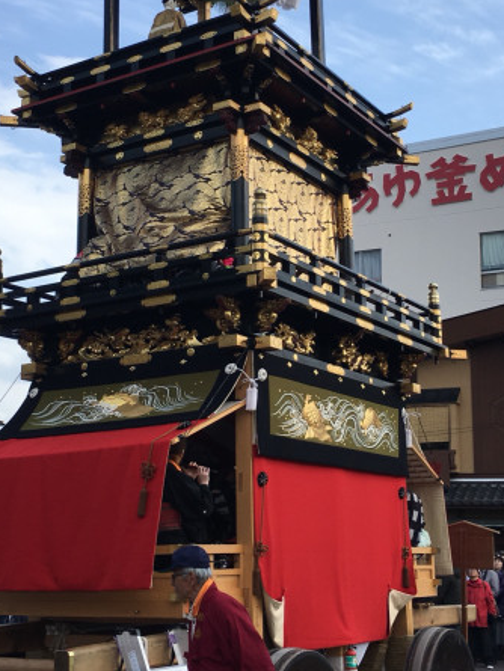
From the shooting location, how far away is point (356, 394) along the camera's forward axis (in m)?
11.3

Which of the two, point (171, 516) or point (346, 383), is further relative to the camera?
point (346, 383)

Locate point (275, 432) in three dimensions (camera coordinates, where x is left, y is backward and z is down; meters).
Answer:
(-0.22, -9.51, 0.90)

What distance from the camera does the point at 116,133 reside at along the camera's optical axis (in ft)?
40.4

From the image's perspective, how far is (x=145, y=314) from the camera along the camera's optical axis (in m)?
10.7

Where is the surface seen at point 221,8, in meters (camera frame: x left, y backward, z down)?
(0.43, -13.92, -4.59)

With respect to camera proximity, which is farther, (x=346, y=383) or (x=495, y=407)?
(x=495, y=407)

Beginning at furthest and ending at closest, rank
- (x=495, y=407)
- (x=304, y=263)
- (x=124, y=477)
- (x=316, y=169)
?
(x=495, y=407), (x=316, y=169), (x=304, y=263), (x=124, y=477)

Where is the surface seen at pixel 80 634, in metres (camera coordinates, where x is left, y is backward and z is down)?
(1.56, -9.39, 2.72)

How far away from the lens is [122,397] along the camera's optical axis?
10316 millimetres

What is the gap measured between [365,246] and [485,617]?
20.5 m

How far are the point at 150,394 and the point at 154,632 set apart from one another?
2262 millimetres

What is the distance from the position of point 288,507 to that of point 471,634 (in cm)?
1125

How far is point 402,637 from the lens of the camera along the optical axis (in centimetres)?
1086

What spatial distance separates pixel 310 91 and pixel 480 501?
17496 millimetres

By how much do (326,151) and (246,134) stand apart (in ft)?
6.72

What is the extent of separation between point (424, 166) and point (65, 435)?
1098 inches

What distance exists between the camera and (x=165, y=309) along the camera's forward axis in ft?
34.4

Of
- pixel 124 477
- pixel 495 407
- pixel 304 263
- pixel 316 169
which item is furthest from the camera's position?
pixel 495 407

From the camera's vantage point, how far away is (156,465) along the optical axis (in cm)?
836

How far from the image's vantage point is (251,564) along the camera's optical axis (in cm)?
893

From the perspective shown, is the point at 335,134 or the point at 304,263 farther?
the point at 335,134

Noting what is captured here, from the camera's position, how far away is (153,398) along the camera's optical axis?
1006 centimetres
